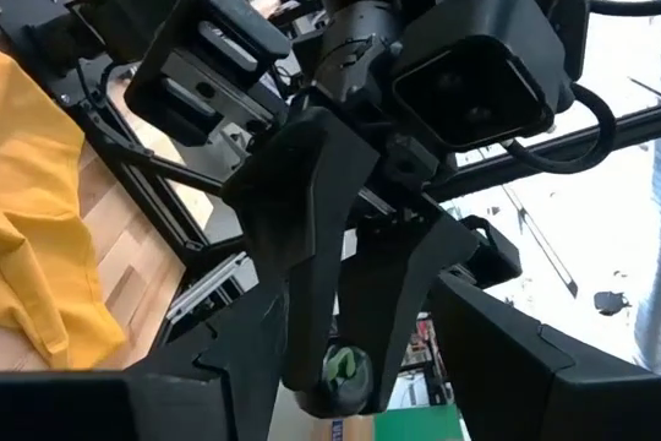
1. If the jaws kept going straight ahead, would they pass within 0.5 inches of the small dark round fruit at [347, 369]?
No
